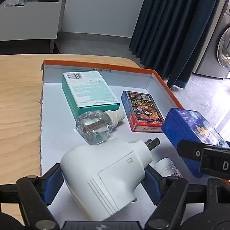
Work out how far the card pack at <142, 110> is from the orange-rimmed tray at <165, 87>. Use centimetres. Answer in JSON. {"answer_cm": 8}
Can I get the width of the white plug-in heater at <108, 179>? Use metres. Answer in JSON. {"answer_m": 0.06}
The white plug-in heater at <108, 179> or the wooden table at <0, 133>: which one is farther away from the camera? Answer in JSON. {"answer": "wooden table"}
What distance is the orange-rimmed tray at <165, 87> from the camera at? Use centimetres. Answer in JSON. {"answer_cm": 35}
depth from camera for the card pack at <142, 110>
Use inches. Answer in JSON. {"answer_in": 12}
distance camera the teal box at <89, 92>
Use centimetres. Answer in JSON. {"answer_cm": 30}
